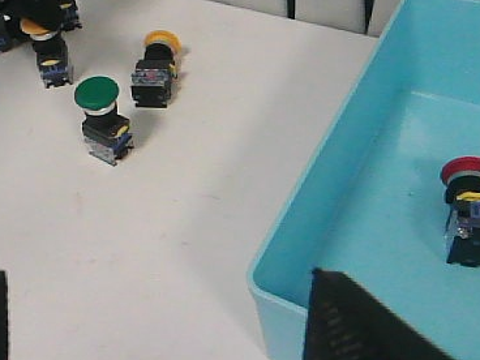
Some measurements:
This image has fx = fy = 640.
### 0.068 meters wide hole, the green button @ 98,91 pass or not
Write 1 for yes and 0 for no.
1

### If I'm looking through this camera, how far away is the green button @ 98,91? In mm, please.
roughly 542 millimeters

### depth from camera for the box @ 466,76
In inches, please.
roughly 21.6 inches

